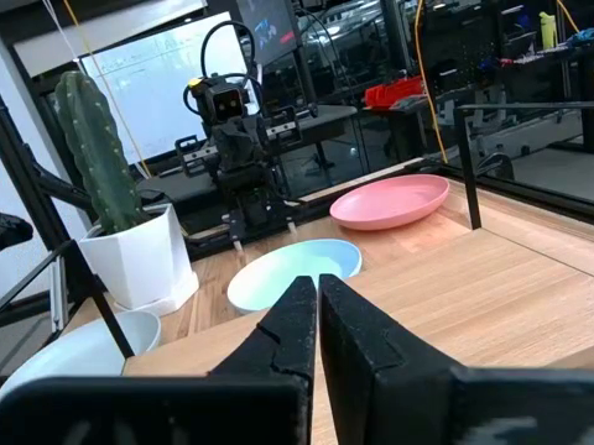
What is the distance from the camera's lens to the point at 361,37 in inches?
127.15

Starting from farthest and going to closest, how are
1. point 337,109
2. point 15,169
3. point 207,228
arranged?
point 337,109 > point 207,228 > point 15,169

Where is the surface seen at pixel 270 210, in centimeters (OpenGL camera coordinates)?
(-5.2, 2.2, -77.4)

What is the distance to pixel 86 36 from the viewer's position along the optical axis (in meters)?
3.042

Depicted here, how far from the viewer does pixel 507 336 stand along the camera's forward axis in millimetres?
287

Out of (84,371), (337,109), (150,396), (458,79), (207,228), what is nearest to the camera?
(150,396)

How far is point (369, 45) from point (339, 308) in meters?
3.511

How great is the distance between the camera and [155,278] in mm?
553

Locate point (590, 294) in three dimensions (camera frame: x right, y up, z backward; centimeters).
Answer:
(21.4, -5.3, -30.3)

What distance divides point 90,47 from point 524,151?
368.8 cm

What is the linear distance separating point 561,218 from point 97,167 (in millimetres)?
562

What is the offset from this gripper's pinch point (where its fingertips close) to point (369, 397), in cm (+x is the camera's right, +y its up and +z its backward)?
(0.6, -0.8, 4.6)

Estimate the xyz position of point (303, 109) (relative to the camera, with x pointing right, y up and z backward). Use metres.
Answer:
(0.019, 0.341, -1.224)

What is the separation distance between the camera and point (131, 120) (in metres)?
3.204

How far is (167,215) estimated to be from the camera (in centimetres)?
54.8

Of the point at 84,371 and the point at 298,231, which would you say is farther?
the point at 298,231

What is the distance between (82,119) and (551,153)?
3.949 meters

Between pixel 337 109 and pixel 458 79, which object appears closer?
pixel 337 109

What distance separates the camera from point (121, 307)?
590mm

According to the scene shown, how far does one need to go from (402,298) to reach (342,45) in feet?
10.720

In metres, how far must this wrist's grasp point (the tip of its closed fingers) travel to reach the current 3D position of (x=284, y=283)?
0.463

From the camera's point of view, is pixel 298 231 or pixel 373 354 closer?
pixel 373 354

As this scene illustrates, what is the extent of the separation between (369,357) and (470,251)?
379mm

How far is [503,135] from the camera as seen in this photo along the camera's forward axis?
3602 millimetres

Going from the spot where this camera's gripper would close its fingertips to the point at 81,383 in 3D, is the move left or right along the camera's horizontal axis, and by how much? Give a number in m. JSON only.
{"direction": "left", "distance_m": 0.025}

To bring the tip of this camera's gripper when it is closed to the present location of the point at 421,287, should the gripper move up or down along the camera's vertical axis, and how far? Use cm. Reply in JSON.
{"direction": "down", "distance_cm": 4.1}

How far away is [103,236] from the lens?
1.710 ft
